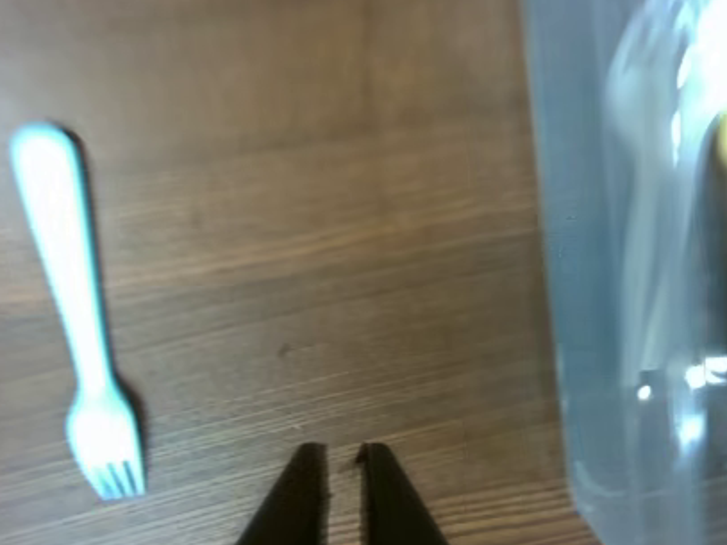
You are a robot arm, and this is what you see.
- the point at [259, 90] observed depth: 22.3 centimeters
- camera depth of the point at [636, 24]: 23.4 centimeters
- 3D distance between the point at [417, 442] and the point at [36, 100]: 21.1 centimeters
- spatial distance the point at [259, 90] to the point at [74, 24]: 7.2 centimeters
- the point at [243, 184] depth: 23.0 centimeters
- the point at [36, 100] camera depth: 21.4 centimeters
